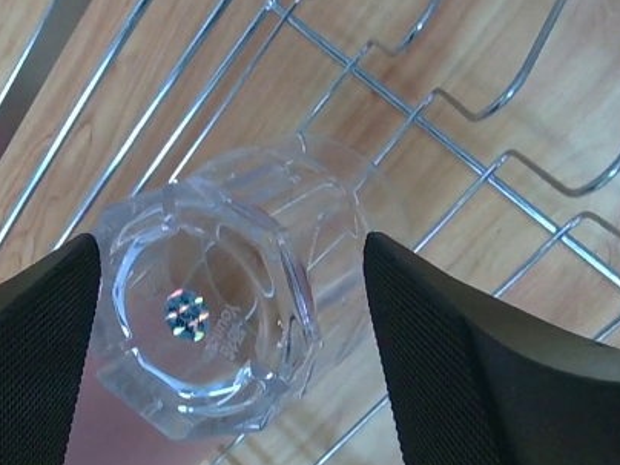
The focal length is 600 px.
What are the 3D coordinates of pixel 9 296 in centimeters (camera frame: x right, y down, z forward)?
(-5.3, 1.2, 10.0)

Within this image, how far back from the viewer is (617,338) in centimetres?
23.1

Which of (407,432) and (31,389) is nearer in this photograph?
(31,389)

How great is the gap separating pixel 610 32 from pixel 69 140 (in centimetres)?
23.5

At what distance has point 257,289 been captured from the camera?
0.140m

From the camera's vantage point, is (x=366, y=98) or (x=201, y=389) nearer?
(x=201, y=389)

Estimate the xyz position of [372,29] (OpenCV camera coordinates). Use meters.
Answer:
(0.025, -0.081, 0.235)

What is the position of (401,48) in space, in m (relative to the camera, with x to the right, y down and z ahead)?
(0.035, -0.072, 0.232)

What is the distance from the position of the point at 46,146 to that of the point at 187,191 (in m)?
0.182

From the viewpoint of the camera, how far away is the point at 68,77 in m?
0.277

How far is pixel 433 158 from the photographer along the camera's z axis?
0.237 meters

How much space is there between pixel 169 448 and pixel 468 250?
0.131 metres

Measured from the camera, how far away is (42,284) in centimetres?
10.8

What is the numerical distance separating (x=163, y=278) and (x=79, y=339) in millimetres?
26

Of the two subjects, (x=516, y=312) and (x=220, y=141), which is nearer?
(x=516, y=312)

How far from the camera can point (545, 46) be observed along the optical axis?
8.65 inches

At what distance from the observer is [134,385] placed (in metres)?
0.152

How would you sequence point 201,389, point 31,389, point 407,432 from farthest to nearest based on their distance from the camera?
point 201,389
point 407,432
point 31,389

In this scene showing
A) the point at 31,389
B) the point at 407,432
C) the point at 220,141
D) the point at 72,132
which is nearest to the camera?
the point at 31,389

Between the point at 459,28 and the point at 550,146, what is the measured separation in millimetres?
55

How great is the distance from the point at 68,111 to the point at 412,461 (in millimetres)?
235

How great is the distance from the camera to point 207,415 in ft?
0.483

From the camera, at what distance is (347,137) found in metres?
0.244
